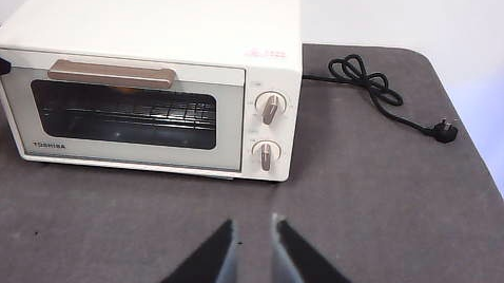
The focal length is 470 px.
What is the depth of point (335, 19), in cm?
99.0
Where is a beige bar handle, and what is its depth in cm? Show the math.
Location: (65, 70)
Edges: (50, 69), (173, 80)
Apparent size = √((173 - 50)² + (80 - 69)²) = 123 px
Actual size ≈ 13.6 cm
Depth = focal length · actual size / apparent size = 470 · 13.6 / 123 = 52.0 cm
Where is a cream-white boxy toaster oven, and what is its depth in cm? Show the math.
Location: (136, 75)
Edges: (12, 64), (300, 89)
Apparent size = √((300 - 12)² + (89 - 64)²) = 289 px
Actual size ≈ 33.2 cm
Depth = focal length · actual size / apparent size = 470 · 33.2 / 289 = 54.0 cm
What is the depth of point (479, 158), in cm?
76.5
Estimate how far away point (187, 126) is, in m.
0.611
